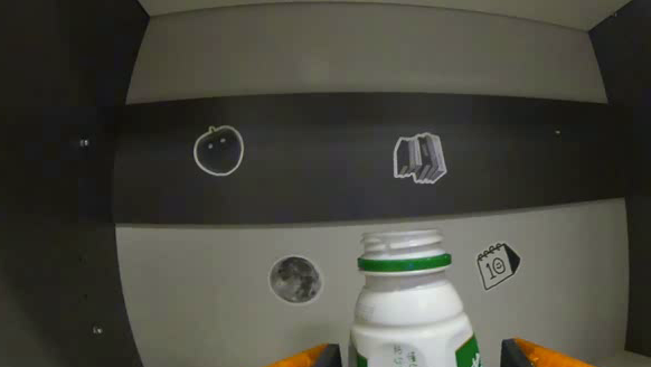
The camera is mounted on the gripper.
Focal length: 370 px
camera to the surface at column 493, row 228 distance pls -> 29.1 cm.
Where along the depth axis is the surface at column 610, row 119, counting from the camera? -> 29.9 cm.
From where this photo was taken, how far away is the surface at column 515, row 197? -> 29.2 cm.
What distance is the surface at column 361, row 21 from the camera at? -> 32.0 cm.
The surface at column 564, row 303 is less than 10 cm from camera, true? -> Nope.
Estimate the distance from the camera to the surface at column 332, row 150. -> 30.2 cm.
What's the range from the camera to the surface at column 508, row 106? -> 30.3 cm.
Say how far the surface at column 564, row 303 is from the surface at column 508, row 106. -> 23.6 cm.
